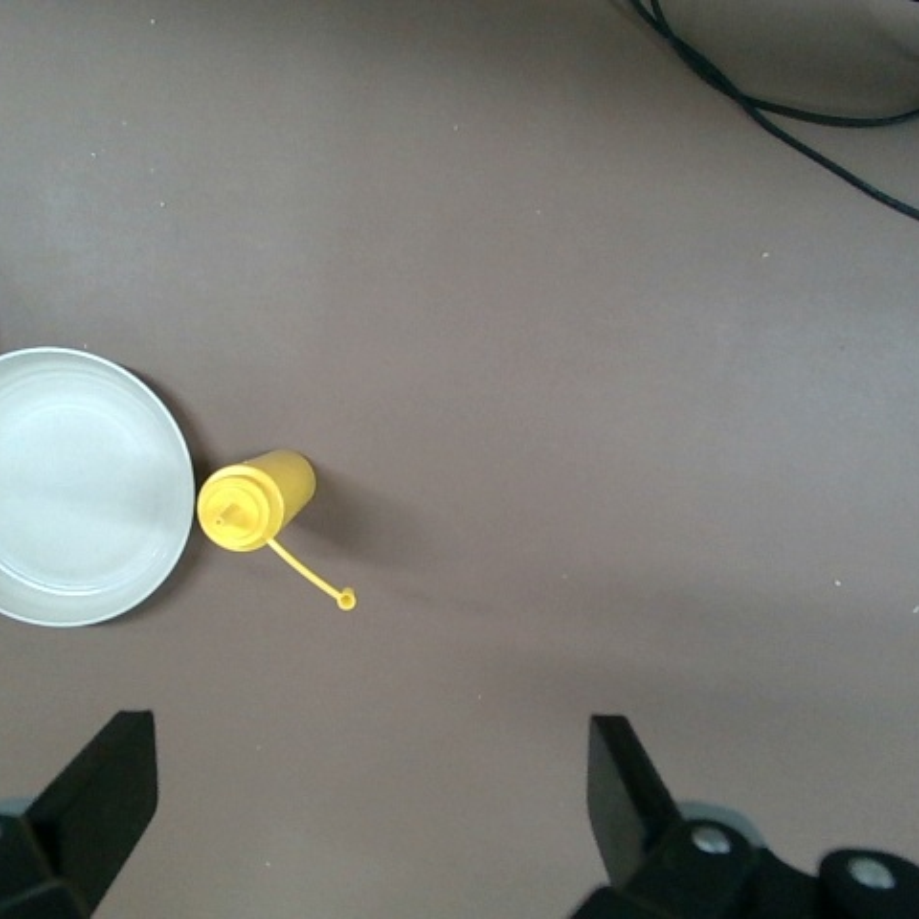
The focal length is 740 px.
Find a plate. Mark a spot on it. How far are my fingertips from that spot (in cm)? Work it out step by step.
Where the fingertips would meet: pixel (379, 732), depth ≈ 16.4 cm
Plate: pixel (50, 468), depth ≈ 53.3 cm
Forward = object depth − fingertip depth = 53.3 − 16.4 = 36.9 cm
Right of the fingertips ≈ -26.2 cm
Down from the fingertips ≈ -5.6 cm
Total distance = √(forward² + right² + down²) = √(36.9² + (-26.2)² + (-5.6)²) = 45.6 cm
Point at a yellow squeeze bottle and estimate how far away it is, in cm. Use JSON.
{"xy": [251, 498], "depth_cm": 39.6}
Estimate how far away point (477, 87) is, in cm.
51.1
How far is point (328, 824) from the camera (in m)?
0.57
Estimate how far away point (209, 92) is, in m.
0.51
